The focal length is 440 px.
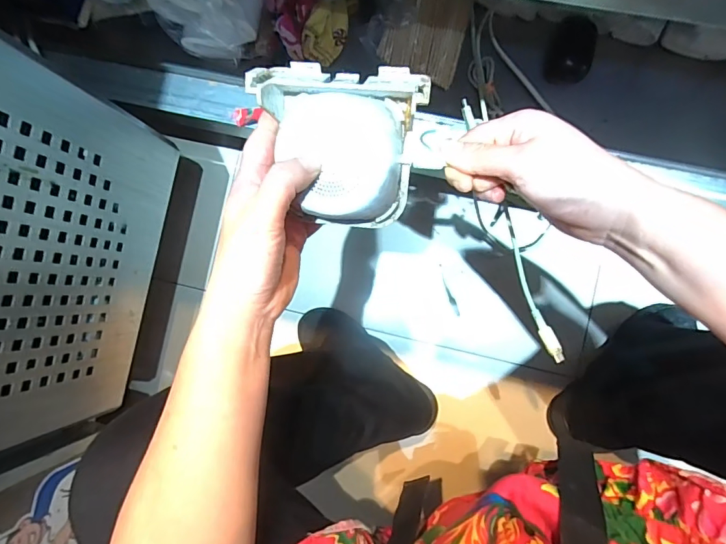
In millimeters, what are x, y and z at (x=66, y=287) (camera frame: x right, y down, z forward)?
(-290, 15, 432)

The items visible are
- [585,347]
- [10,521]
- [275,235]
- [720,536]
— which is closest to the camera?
[275,235]

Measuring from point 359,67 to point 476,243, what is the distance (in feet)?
1.046

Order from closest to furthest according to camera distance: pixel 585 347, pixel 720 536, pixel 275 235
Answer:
1. pixel 275 235
2. pixel 720 536
3. pixel 585 347

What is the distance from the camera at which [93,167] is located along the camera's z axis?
0.434m

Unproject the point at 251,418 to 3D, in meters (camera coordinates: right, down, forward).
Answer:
(-0.072, 0.096, 0.287)

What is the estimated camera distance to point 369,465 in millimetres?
694

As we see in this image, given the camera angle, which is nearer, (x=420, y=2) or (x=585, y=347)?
(x=420, y=2)

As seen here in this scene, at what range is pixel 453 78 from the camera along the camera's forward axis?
49.8cm

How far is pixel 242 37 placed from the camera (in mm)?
470

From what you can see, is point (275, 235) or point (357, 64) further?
point (357, 64)

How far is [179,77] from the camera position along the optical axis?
1.827 ft

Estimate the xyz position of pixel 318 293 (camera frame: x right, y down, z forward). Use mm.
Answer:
(-72, 34, 711)

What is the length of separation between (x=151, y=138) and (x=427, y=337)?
0.478 meters

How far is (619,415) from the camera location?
0.524 metres

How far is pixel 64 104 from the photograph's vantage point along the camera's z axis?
38.4 centimetres

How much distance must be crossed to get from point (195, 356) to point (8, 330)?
22.4cm

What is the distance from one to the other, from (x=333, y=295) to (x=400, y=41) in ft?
1.247

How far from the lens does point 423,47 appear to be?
1.592 ft

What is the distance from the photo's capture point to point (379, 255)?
0.715 metres

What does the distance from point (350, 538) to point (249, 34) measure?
0.504 meters

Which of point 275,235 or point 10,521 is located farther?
point 10,521

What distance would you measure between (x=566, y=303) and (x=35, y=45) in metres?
0.823
